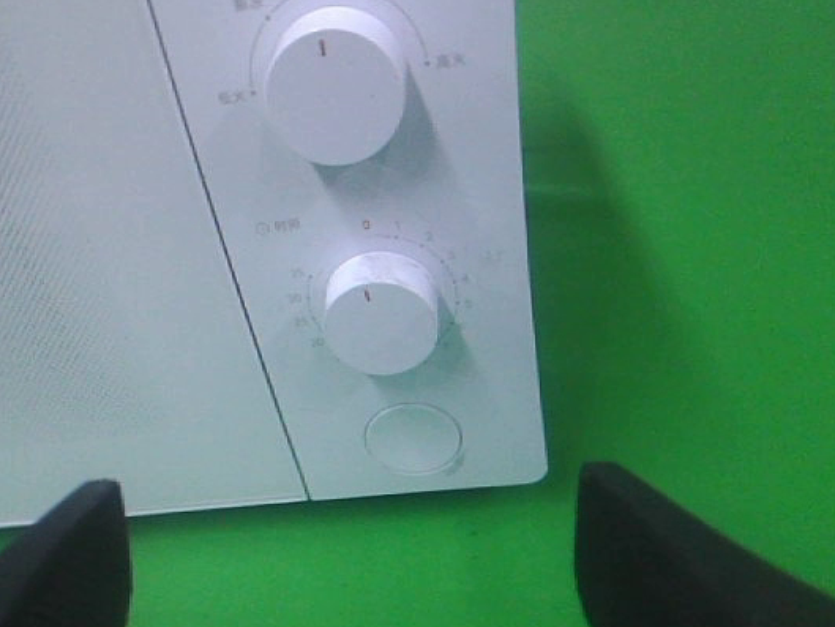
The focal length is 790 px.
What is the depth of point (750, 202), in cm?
42.8
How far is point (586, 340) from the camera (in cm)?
36.3
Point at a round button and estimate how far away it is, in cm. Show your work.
Location: (412, 441)
Opposite edges: (365, 438), (461, 438)
Size in pixels = 461 - 365 = 96 px
Physical size ≈ 3.5 cm
Distance = focal length · physical size / size in pixels = 790 · 3.5 / 96 = 28.8 cm
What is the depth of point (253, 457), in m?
0.299
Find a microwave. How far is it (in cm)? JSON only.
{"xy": [24, 253], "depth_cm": 24.9}
